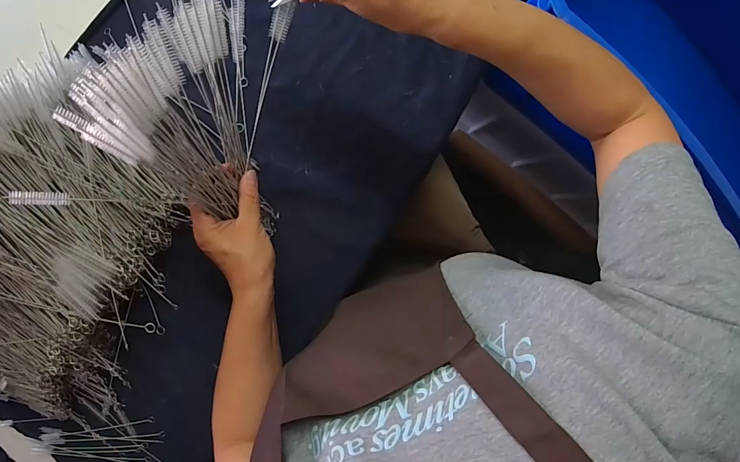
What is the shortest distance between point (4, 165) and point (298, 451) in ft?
1.24

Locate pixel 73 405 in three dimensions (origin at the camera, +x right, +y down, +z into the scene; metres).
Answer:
(-0.388, 0.266, 0.426)

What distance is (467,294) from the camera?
0.30m

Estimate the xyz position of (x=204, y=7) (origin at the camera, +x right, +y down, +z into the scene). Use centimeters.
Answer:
(-19.1, -26.4, 40.8)

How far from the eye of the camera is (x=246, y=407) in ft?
1.18

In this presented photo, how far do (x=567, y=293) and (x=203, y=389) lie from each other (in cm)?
40.8

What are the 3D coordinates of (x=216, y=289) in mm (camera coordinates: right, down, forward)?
(-170, 70, 442)

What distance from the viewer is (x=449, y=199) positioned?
554 millimetres

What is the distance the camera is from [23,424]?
415 millimetres

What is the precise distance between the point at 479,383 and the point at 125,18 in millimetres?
538

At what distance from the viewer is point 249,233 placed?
1.184 feet

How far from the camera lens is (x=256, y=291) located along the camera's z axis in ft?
1.17

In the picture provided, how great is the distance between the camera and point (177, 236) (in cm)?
42.8

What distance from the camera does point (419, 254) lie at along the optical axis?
0.49 metres

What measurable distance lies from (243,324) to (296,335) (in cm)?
11.6

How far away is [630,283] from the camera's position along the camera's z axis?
0.21 metres
